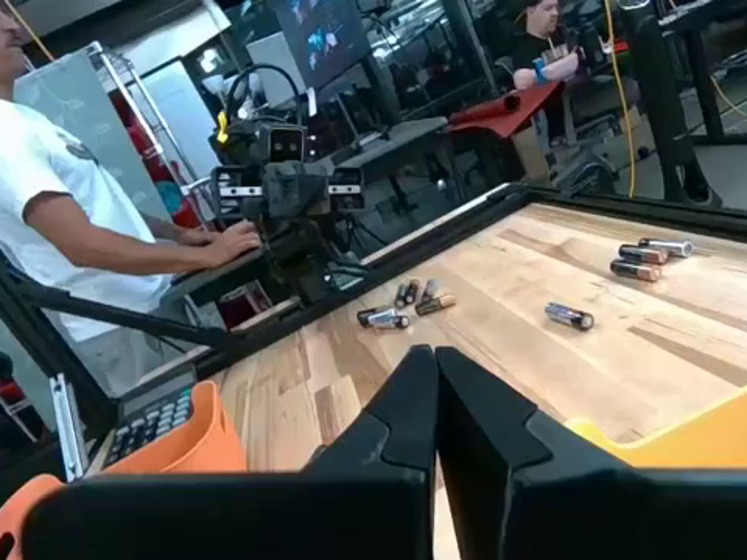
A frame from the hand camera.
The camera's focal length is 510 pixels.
how far from the small battery seen at <578, 319> are the gripper tips right now
No need to be exact. Answer in a sentence. From the fingertips, the distance to the small battery seen at <578, 319> comes to 357 millimetres.
